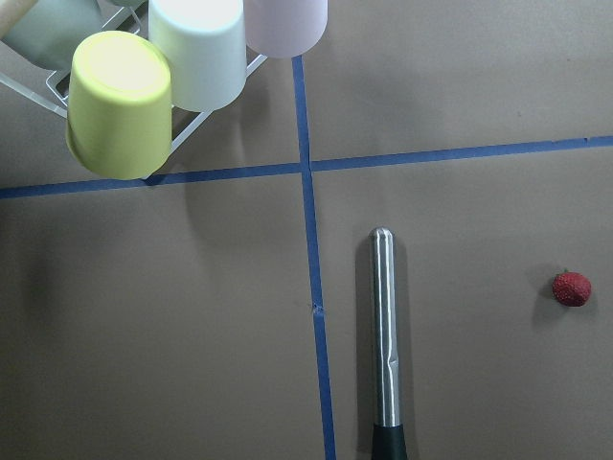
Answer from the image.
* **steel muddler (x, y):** column 386, row 332
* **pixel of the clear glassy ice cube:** Not in this picture.
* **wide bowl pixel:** Not in frame.
